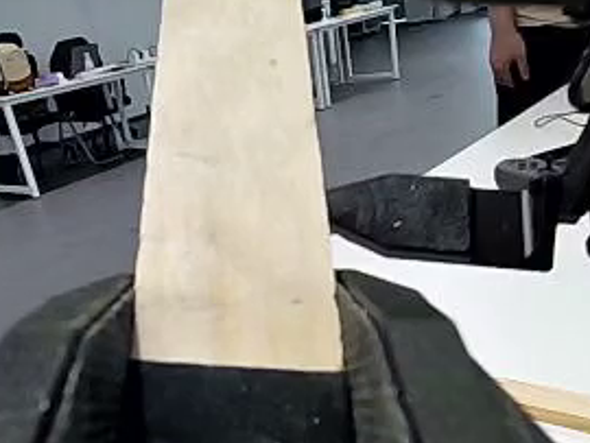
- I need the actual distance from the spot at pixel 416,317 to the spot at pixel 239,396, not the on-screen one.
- approx 1.0 in
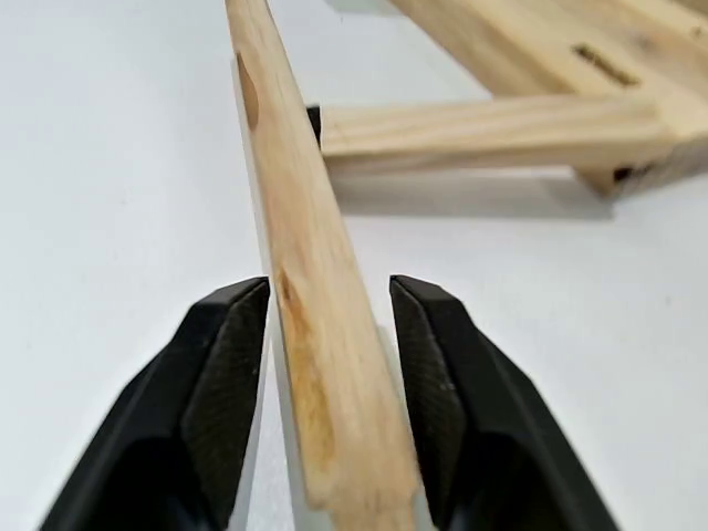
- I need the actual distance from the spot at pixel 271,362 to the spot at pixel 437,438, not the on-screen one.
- approx 2.3 in
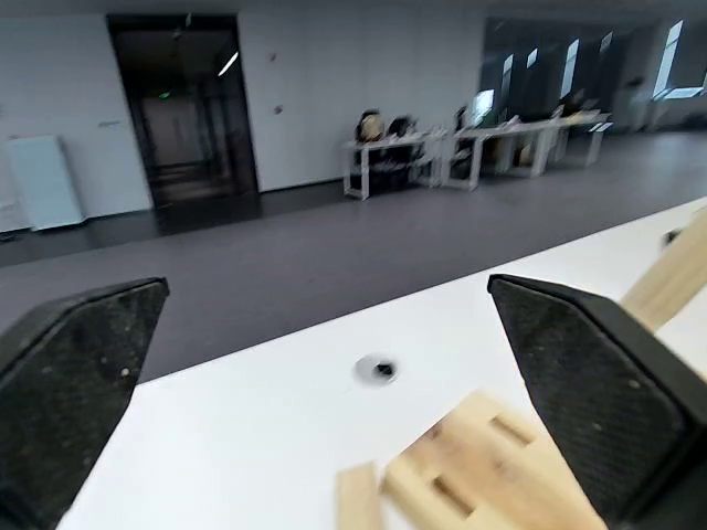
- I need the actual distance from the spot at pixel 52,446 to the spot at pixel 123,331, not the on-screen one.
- approx 1.1 in
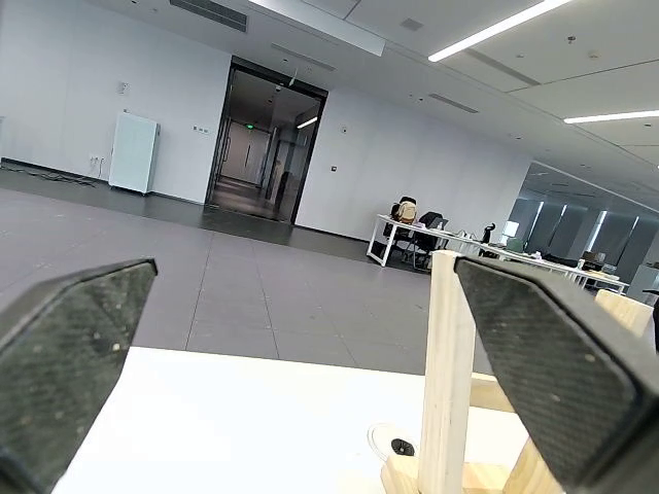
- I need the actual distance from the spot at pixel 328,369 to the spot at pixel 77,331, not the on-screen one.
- approx 17.3 in
